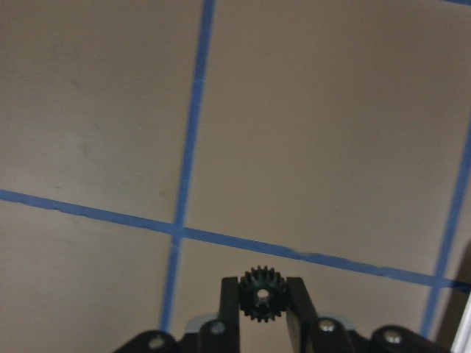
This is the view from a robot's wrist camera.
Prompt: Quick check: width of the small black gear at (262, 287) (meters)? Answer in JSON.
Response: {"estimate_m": 0.021}

